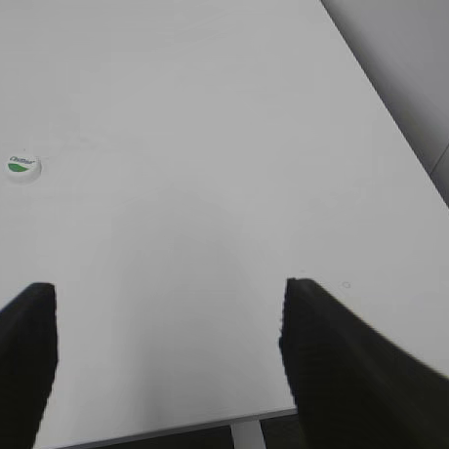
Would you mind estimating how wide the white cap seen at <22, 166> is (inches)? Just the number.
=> 1.2
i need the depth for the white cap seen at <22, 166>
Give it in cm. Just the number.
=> 44.3
